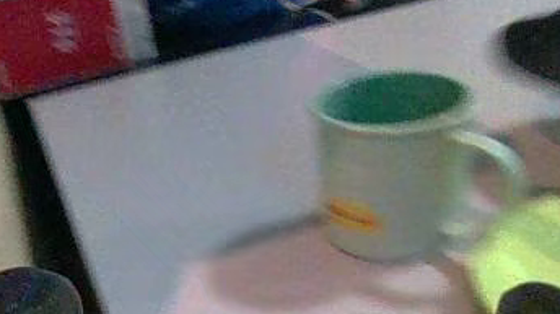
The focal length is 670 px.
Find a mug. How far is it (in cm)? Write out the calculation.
Position in the image: (398, 142)
Edges: (322, 178), (504, 144)
Size in the image = √((504 - 322)² + (178 - 144)²) = 185 px
Real size ≈ 9.0 cm
Depth = focal length · real size / size in the image = 670 · 9.0 / 185 = 32.6 cm
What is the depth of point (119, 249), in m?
0.407
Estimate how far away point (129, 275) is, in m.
0.383
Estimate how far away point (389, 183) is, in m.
0.326
